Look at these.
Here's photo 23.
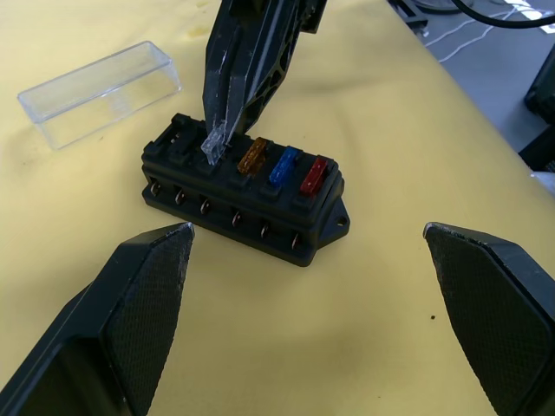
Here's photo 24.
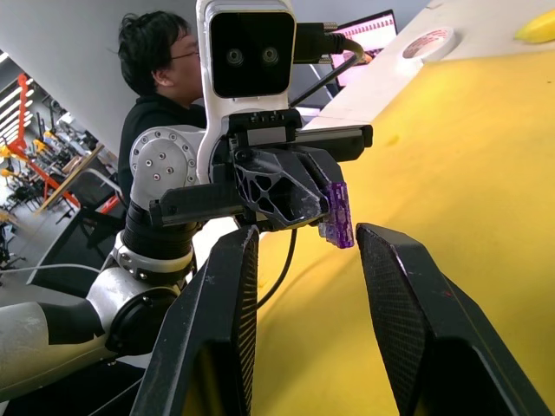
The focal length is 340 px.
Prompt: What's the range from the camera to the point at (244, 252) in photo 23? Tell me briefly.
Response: That's 169 mm.

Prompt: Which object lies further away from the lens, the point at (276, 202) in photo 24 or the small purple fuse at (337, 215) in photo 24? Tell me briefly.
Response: The point at (276, 202) in photo 24 lies farther out.

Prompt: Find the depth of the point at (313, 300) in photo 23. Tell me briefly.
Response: Roughly 152 mm.

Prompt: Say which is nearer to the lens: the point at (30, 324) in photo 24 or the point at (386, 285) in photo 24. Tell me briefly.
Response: The point at (386, 285) in photo 24.

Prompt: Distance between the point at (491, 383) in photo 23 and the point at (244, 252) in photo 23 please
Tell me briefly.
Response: I get 116 mm.

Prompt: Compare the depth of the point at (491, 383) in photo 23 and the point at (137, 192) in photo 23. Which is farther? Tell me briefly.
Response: The point at (137, 192) in photo 23, I'd say.

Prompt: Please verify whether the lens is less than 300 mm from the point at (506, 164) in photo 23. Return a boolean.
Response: true

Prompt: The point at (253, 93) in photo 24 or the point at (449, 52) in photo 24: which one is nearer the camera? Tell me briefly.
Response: That's the point at (253, 93) in photo 24.

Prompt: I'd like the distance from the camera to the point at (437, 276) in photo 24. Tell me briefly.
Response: It's about 68 mm away.

